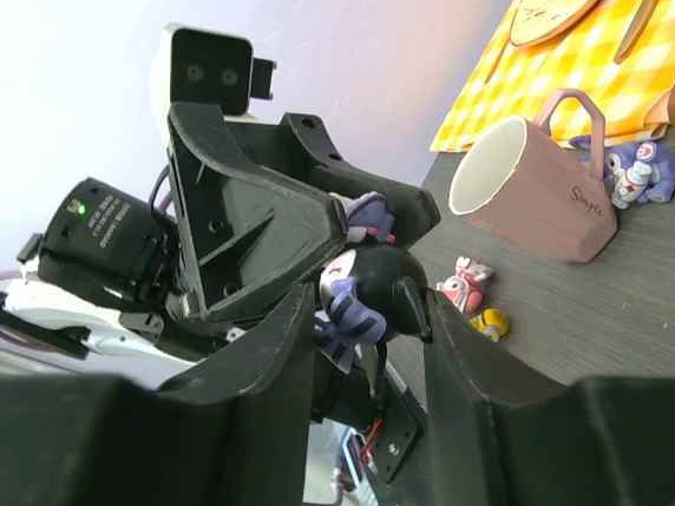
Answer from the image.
width of the pink mug in scene (cm) = 10.3
the yellow toy at x=491, y=321 range from camera (cm) = 39.8
